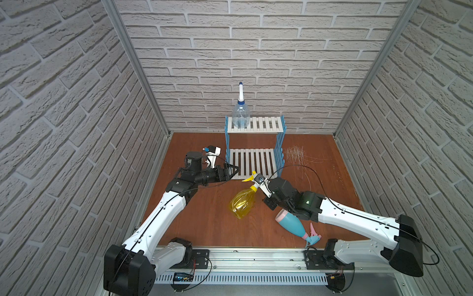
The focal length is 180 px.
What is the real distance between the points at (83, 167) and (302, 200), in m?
0.739
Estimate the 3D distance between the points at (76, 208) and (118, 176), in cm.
21.3
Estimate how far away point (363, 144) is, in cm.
100.3
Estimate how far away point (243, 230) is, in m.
0.832
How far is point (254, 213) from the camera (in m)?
0.881
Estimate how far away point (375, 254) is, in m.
0.499
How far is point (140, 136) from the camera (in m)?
0.952
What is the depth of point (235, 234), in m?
0.823
